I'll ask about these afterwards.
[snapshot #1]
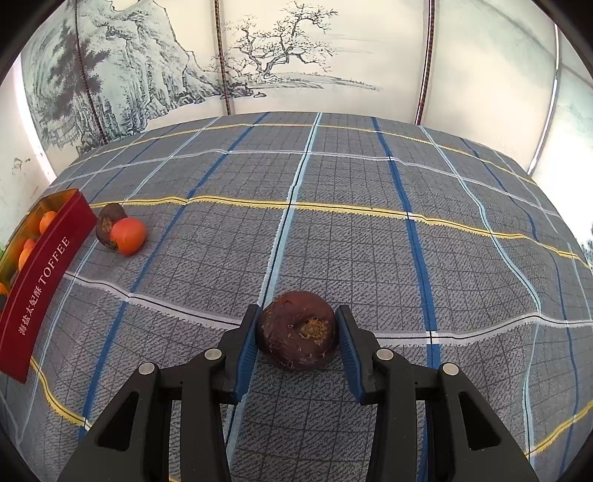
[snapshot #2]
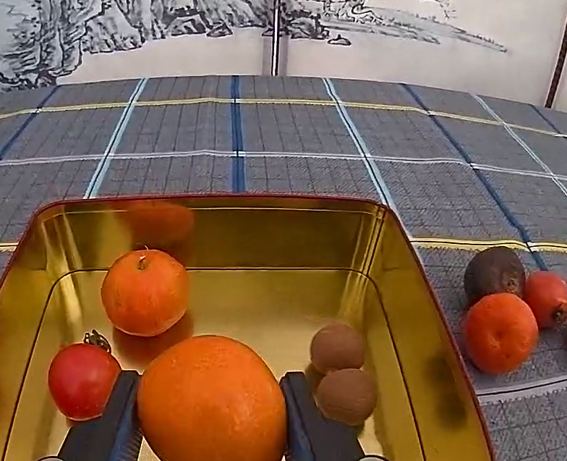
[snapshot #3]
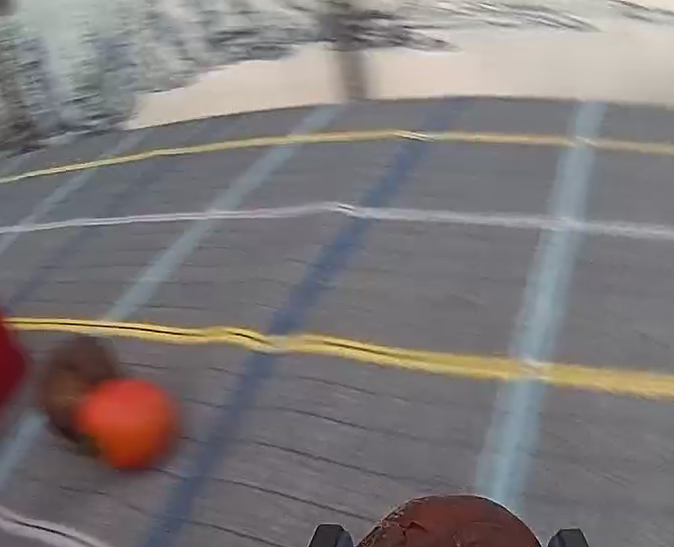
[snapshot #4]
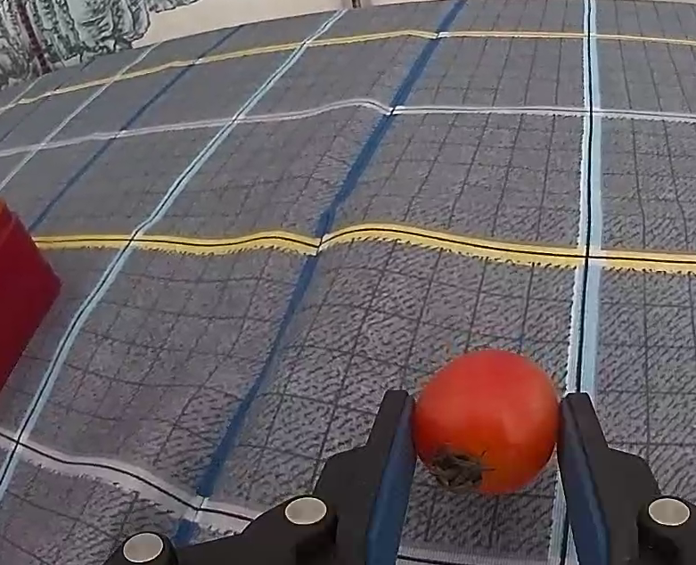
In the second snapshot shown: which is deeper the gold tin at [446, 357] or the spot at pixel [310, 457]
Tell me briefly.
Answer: The gold tin at [446, 357].
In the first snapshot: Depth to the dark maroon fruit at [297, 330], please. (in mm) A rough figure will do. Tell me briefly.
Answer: The dark maroon fruit at [297, 330] sits about 98 mm away.
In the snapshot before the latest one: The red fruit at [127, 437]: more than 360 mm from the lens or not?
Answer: nope
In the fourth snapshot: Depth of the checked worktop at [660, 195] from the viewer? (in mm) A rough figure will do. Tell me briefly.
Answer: Its depth is about 192 mm.
